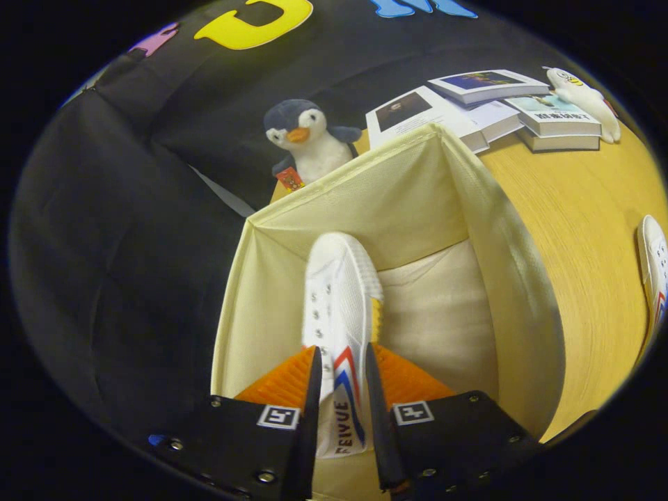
Tell me how far into the scene point (482,353) sits, measured from the camera. Maybe 6.3 inches.
I need to know: is the plush penguin @ (306,142) over 20 inches from the camera? Reply YES or NO. NO
What distance is there between point (481,320) and point (283,399)? That's roughly 7.6 inches.
Which one's further back, point (481,323) or point (175,291)? Point (175,291).
Can you tell if point (283,399) is more than 2 inches away from the camera? Reply YES or NO. YES
